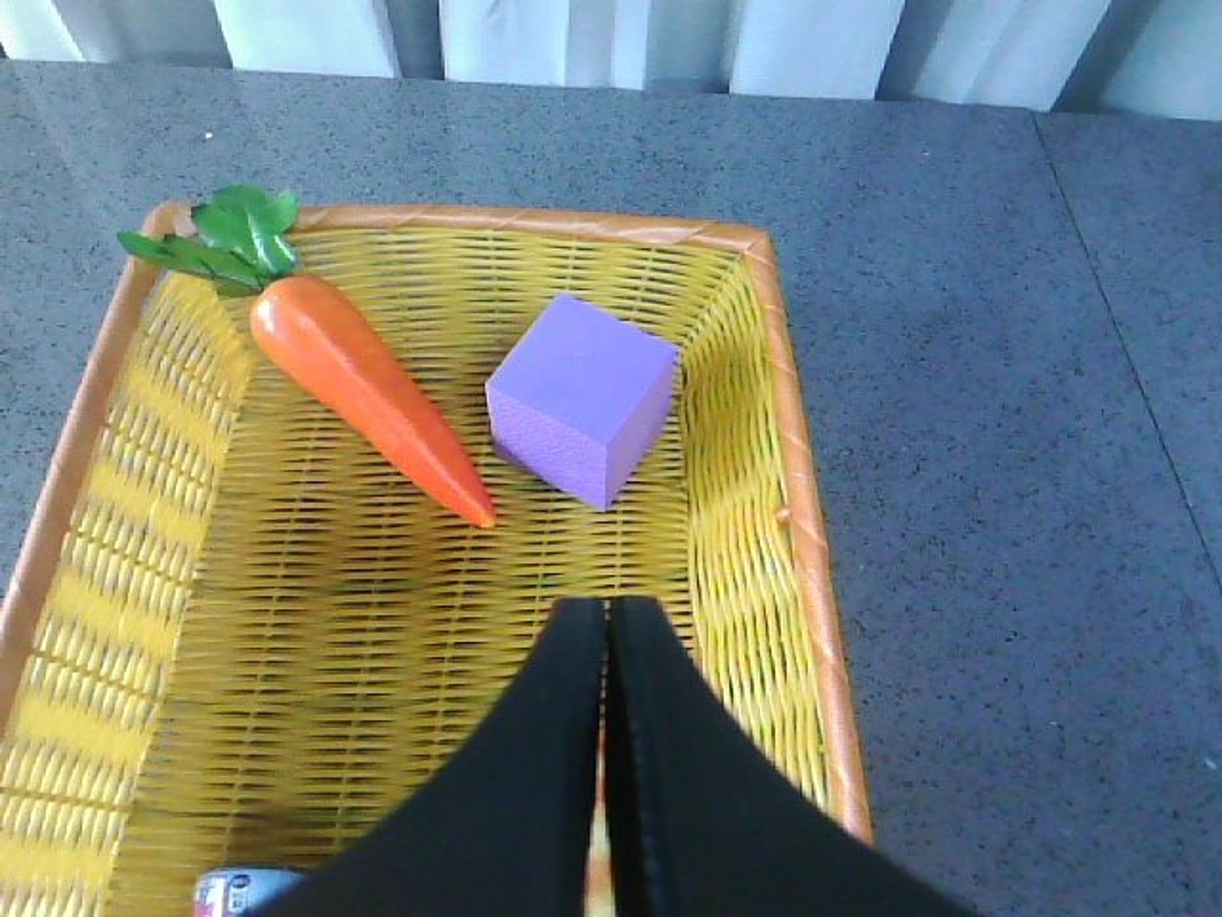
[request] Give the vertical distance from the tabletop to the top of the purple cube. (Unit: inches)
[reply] Its top is 2.9 inches up.
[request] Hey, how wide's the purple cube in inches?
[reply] roughly 3.0 inches
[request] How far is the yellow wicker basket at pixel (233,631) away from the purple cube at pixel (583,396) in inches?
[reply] Best guess: 6.8 inches.
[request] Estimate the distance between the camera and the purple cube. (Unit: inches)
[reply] Estimated at 15.3 inches.
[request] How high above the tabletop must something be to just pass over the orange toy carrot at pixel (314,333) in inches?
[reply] Its top is 3.2 inches up.
